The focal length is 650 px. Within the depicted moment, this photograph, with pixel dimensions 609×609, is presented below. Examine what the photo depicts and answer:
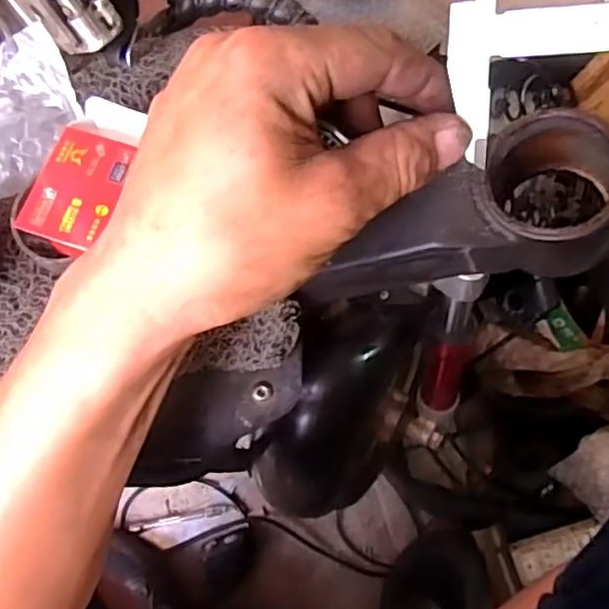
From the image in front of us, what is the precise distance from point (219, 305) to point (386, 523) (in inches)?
26.96

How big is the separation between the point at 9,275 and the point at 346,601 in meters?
0.647

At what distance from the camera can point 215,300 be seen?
0.207 meters

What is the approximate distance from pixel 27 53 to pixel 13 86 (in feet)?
0.061

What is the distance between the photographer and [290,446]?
59.6cm

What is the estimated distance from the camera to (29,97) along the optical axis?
32.5 cm

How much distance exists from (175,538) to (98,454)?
64.4cm

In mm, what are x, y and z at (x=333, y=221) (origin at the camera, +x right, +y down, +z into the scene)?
(8, -27, 206)

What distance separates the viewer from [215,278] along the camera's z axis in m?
0.202

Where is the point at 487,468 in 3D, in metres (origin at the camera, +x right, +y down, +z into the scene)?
(0.219, 0.196, 0.828)

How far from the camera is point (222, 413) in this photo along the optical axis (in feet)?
1.072

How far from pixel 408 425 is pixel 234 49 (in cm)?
55.8

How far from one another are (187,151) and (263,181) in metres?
0.026

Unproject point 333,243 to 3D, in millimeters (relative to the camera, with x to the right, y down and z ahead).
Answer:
(8, -21, 214)

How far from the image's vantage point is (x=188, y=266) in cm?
20.0

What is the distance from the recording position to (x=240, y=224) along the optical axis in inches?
7.78

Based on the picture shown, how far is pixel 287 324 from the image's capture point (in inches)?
12.15

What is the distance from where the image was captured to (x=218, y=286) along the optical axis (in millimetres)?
204
